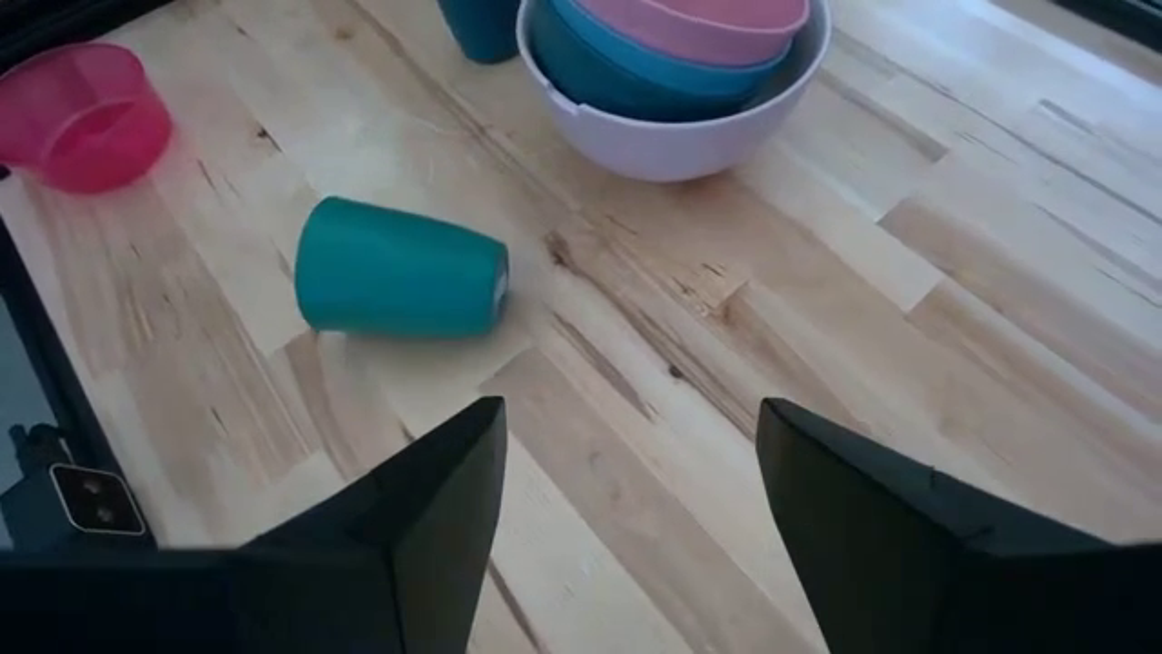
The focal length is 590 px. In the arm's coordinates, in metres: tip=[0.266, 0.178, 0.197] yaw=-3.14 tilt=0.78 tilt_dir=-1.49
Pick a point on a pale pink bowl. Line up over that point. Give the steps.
Pale pink bowl: pixel (650, 151)
Where the gripper would land: (636, 534)
Gap right in the image: about 0.014 m
Gap up in the image: about 0.197 m
Image right, in the arm's axes = (cos(yaw), sin(yaw)) = (cos(-3.14), sin(-3.14)) = (-1.000, -0.002)
Image up, in the arm's axes = (-sin(yaw), cos(yaw)) = (0.002, -1.000)
Move = gap right * image right + gap up * image up = 0.014 * (-1.000, -0.002) + 0.197 * (0.002, -1.000) = (-0.014, -0.197) m
Target = tip + move = (0.266, 0.178) + (-0.014, -0.197) = (0.252, -0.019) m
Distance to move = sqrt((-0.014)^2 + (-0.197)^2) = 0.197 m
Already lined up (within 0.02 m)? 0.197 >= 0.02, so no
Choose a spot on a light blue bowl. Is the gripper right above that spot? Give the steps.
Light blue bowl: pixel (696, 79)
Where the gripper would land: (636, 534)
Gap right in the image: about 0.037 m
Gap up in the image: about 0.215 m
Image right, in the arm's axes = (cos(yaw), sin(yaw)) = (cos(-3.14), sin(-3.14)) = (-1.000, -0.002)
Image up, in the arm's axes = (-sin(yaw), cos(yaw)) = (0.002, -1.000)
Move = gap right * image right + gap up * image up = 0.037 * (-1.000, -0.002) + 0.215 * (0.002, -1.000) = (-0.037, -0.215) m
Target = tip + move = (0.266, 0.178) + (-0.037, -0.215) = (0.229, -0.037) m
Distance to move = sqrt((-0.037)^2 + (-0.215)^2) = 0.218 m
Lined up (within 0.02 m)? 0.218 >= 0.02, so no
